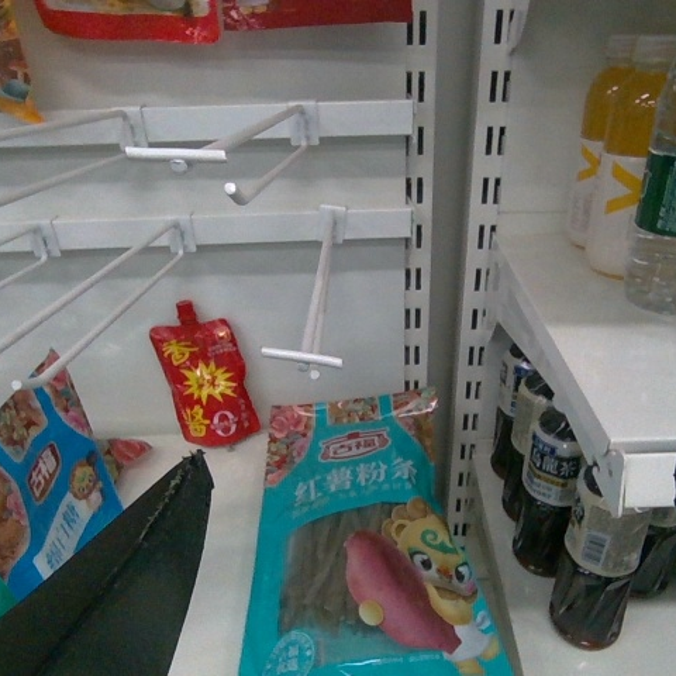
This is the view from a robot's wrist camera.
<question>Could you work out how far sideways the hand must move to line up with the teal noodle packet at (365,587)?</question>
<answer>Left by 1.0 inches.</answer>
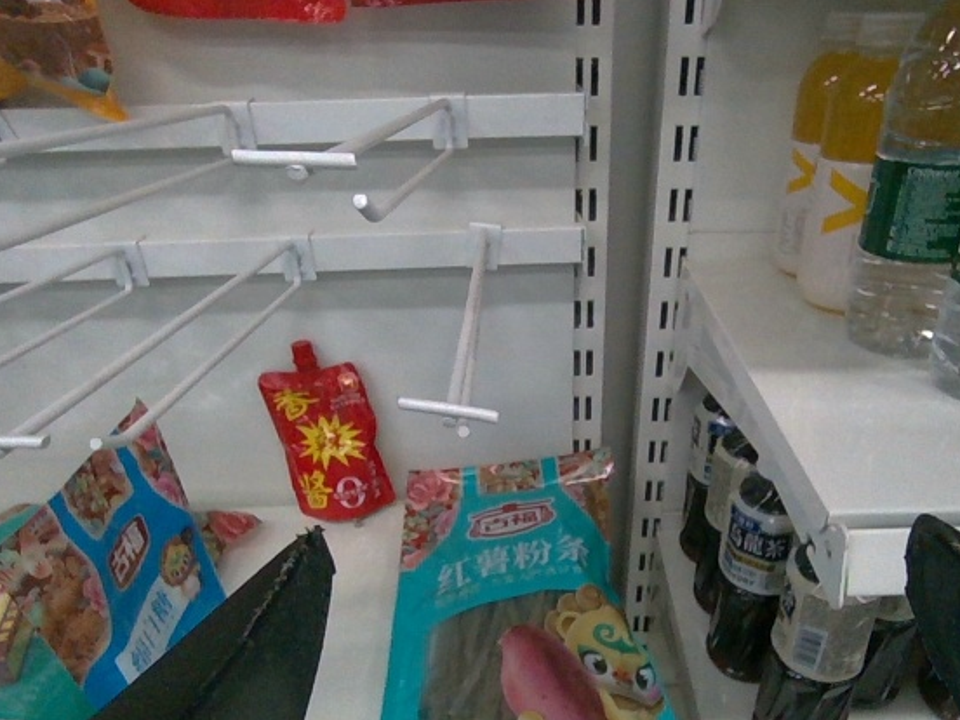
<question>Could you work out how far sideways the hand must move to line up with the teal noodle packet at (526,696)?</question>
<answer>Left by 0.9 inches.</answer>
